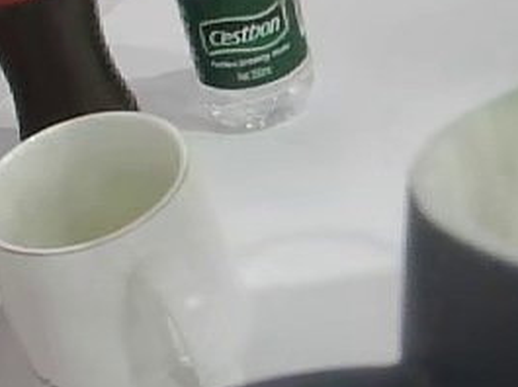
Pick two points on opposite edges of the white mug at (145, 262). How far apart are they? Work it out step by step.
Actual size ≈ 8.5 cm
Opposite edges: (8, 316), (221, 233)
Size in the image = √((221 − 8)² + (316 − 233)²) = 229 px
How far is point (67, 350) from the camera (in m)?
0.342
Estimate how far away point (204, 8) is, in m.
0.462
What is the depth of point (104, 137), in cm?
37.7
